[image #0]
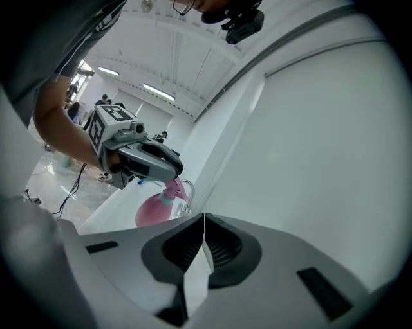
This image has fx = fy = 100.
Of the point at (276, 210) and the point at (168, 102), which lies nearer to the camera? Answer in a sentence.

Measured from the camera, the closer of the point at (276, 210) and the point at (168, 102) is the point at (276, 210).

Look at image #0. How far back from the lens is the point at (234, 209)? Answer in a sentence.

Relative to the camera, the point at (234, 209) sits at a depth of 0.556 m.

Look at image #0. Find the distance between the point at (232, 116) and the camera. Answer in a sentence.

The point at (232, 116) appears at a camera distance of 0.795 m.

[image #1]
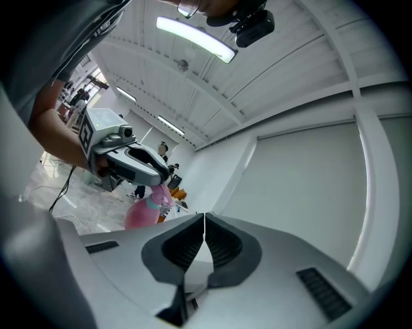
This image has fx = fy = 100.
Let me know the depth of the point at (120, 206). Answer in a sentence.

The z-distance from the camera to the point at (120, 206) is 1.351 m.

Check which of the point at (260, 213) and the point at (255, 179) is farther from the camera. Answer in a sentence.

As for the point at (260, 213) and the point at (255, 179), the farther away is the point at (255, 179).

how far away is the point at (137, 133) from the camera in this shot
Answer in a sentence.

In camera coordinates, the point at (137, 133) has a depth of 3.995 m.

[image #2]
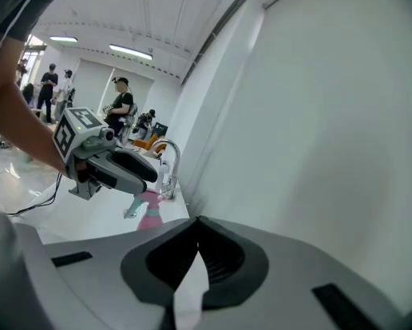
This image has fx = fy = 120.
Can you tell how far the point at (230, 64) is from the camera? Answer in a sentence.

Along the camera's viewing axis, the point at (230, 64) is 0.635 m out.

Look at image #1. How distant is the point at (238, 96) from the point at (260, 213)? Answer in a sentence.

The segment joining the point at (260, 213) and the point at (238, 96) has a length of 1.708 m.

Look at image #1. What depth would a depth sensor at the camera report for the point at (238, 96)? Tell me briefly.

The point at (238, 96) is at a depth of 1.362 m.

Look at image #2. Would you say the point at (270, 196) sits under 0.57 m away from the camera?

yep

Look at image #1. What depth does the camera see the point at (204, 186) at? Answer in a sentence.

Along the camera's viewing axis, the point at (204, 186) is 1.919 m out.

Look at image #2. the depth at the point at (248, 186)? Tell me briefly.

The depth of the point at (248, 186) is 0.455 m.

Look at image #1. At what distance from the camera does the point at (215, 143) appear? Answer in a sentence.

The point at (215, 143) lies at roughly 3.123 m from the camera.

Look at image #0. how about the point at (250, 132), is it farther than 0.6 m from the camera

yep

